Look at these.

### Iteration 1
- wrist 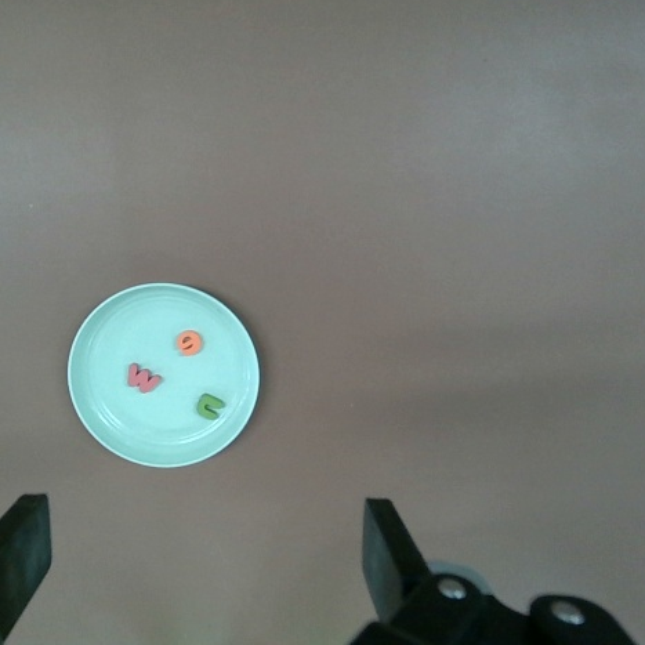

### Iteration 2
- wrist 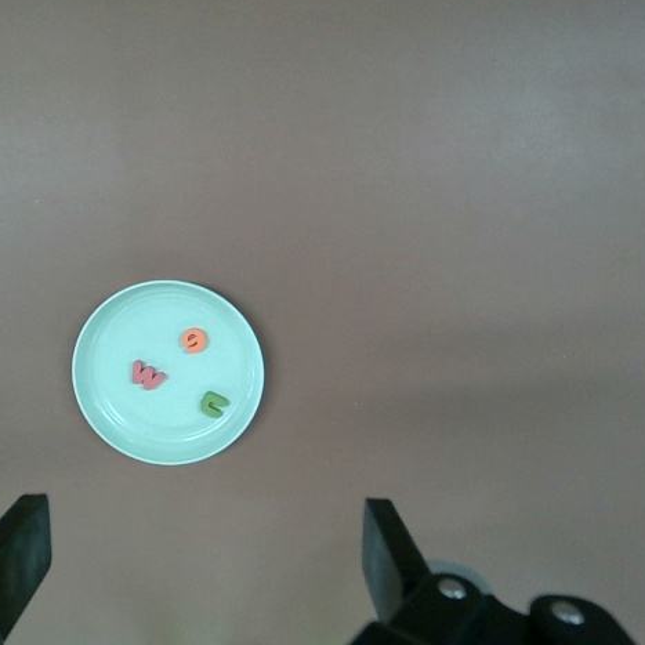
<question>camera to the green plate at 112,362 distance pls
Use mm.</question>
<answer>572 millimeters.</answer>
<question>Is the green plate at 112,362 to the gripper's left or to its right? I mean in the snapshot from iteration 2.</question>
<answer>Left.</answer>
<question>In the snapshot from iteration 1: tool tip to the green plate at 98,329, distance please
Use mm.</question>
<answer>424 millimeters.</answer>
